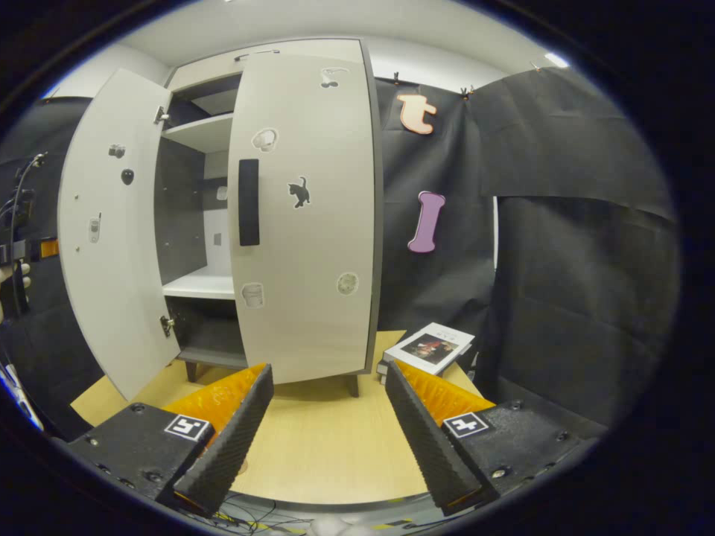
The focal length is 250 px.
What is the distance between the camera and the spot at (194, 332)? 55.5cm
From the camera's point of view, is the spot at (456, 155) more than 60cm away? True or false? true
Am I right that the spot at (325, 112) is closer to the camera than the spot at (293, 341), or not? True or false? true
How distant is the spot at (325, 112) from the spot at (275, 131)? 10.1cm
Tell me the distance from the viewpoint to the spot at (474, 316). 110.3cm
Report the depth value at the spot at (275, 131). 32.7cm
How far back from the lens is the spot at (316, 198)? 38.0cm
how far away is the spot at (474, 316) from the spot at (293, 341) 99.5cm
